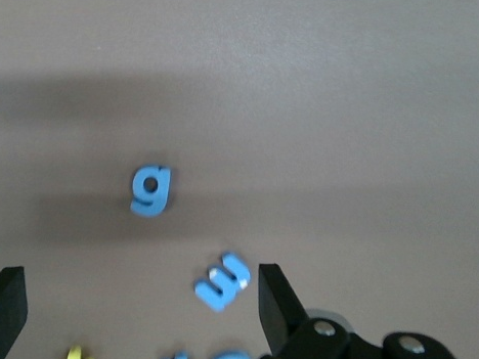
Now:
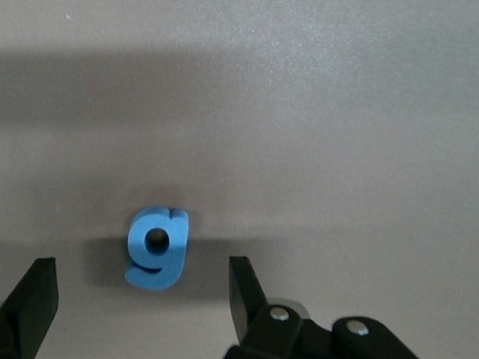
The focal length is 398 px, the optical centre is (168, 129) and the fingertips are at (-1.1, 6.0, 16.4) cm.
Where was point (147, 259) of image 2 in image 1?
[144, 196]
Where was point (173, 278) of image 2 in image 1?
[160, 208]
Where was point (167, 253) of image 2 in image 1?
[156, 192]
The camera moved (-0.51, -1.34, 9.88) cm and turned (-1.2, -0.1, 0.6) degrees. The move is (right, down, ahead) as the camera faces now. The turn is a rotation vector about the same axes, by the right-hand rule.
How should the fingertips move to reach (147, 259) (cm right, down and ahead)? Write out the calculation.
Same point in image 1: (144, 196)
Lens distortion: small
With the camera's turn undone = (144, 196) rotated by (1.2, 0.1, -0.6) degrees = (145, 188)
Disparity in y = 188 − 259 = -71 px
Pixels from centre = 188 − 129 = 59 px
Depth = (focal length × move down − pixels from centre × move ahead) ÷ disparity = (398 × (-1.34) − 59 × 9.88) ÷ (-71) = (-533.32 − 582.92) ÷ (-71) = -1116.24 ÷ (-71) = 15.7 cm
Right of the camera = (x − centre x) × depth ÷ focal length = (147 − 168) × 15.7 ÷ 398 = -0.8 cm
Down from the camera = (y − centre y) × depth ÷ focal length = (259 − 129) × 15.7 ÷ 398 = 5.1 cm
Offset = (right, down, depth) − fingertips = (-0.8, 5.1, 15.7) − (-1.1, 6.0, 16.4) = (0.3, -0.9, -0.7) cm
Is that point where the fingertips would close? yes
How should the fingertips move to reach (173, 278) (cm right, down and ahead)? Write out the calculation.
Same point in image 1: (160, 208)
Lens distortion: small
With the camera's turn undone = (160, 208) rotated by (1.2, 0.1, -0.6) degrees = (162, 199)
Disparity in y = 199 − 278 = -79 px
Pixels from centre = 199 − 129 = 70 px
Depth = (focal length × move down − pixels from centre × move ahead) ÷ disparity = (398 × (-1.34) − 70 × 9.88) ÷ (-79) = (-533.32 − 691.6) ÷ (-79) = -1224.92 ÷ (-79) = 15.5 cm
Right of the camera = (x − centre x) × depth ÷ focal length = (173 − 168) × 15.5 ÷ 398 = 0.2 cm
Down from the camera = (y − centre y) × depth ÷ focal length = (278 − 129) × 15.5 ÷ 398 = 5.8 cm
Offset = (right, down, depth) − fingertips = (0.2, 5.8, 15.5) − (-1.1, 6.0, 16.4) = (1.3, -0.2, -0.9) cm
Is that point where the fingertips would close? yes
